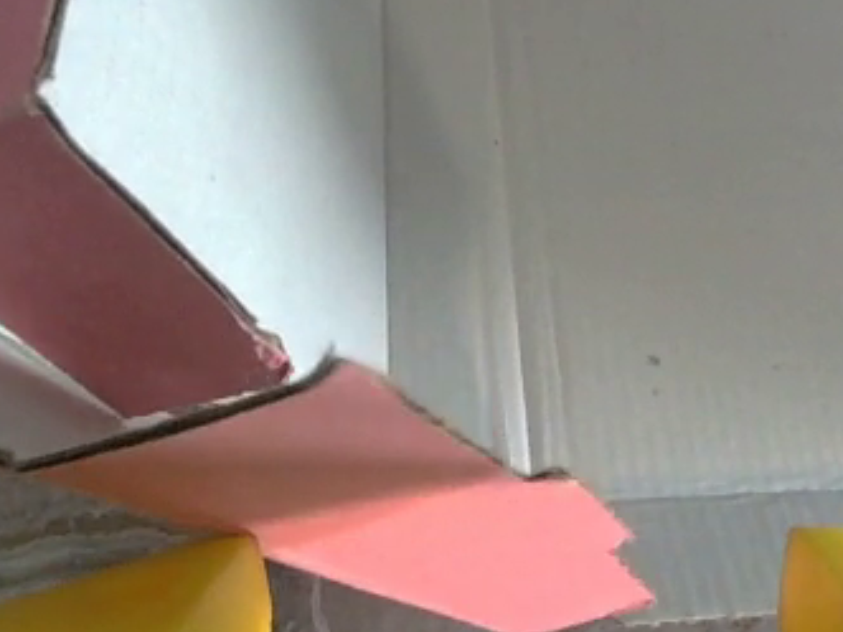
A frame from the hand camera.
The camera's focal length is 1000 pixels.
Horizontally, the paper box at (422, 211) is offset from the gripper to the left.
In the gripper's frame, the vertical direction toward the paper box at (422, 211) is down.
